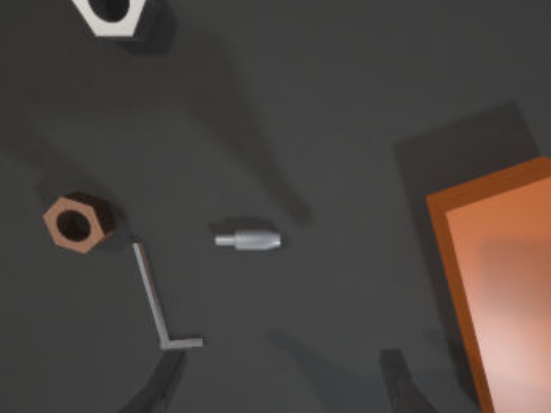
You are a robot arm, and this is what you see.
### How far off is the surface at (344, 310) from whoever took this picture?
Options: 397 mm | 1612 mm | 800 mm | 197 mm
197 mm

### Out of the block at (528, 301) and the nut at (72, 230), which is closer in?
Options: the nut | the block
the block

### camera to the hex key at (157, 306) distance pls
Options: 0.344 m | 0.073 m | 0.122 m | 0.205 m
0.205 m

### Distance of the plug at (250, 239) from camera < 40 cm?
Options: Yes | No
Yes

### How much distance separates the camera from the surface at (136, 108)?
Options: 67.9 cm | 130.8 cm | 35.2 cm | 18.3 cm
18.3 cm

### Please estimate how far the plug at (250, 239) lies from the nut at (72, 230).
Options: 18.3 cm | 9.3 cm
9.3 cm

